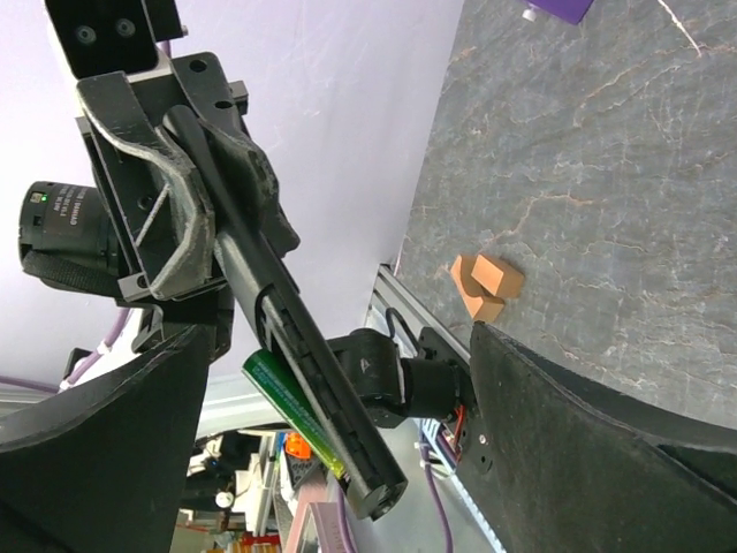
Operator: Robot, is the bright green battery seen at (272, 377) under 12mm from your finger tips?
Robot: No.
